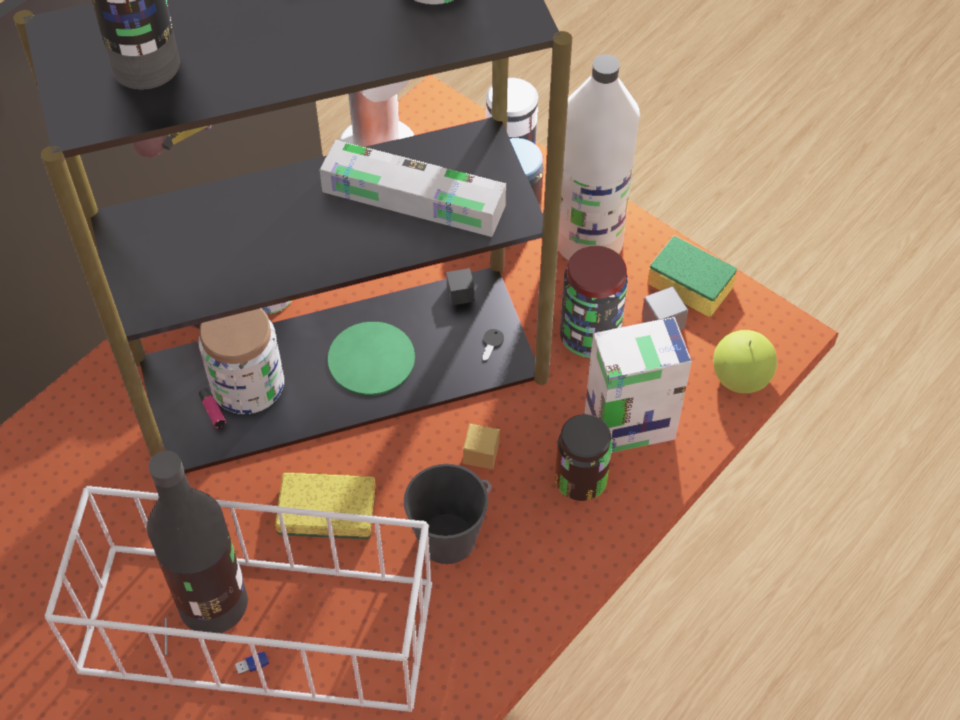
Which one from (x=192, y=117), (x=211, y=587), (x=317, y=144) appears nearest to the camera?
(x=192, y=117)

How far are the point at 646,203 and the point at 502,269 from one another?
3.962 feet

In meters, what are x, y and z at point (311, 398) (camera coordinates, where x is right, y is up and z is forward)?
(-0.200, -0.046, 1.762)

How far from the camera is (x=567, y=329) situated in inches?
69.92

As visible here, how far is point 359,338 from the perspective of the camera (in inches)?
71.07

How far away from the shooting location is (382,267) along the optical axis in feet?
5.011

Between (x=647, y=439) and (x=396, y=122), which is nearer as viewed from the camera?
(x=647, y=439)

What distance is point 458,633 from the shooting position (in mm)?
1603

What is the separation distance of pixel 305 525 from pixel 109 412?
296 millimetres

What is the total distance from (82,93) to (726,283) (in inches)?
33.45

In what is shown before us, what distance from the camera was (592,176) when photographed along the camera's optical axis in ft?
5.715

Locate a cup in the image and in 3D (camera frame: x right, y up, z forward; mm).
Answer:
(447, 509), at (-37, -169, 1674)

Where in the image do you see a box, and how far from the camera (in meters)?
[413,188], 1.539 meters

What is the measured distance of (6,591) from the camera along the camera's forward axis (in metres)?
1.631

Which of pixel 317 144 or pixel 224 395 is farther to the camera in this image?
pixel 317 144

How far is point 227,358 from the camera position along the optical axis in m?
1.653

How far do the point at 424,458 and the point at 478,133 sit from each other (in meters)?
0.381

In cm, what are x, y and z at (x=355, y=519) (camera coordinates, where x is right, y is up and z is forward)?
(-12.8, -16.4, 152.3)

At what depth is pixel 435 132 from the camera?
64.26 inches
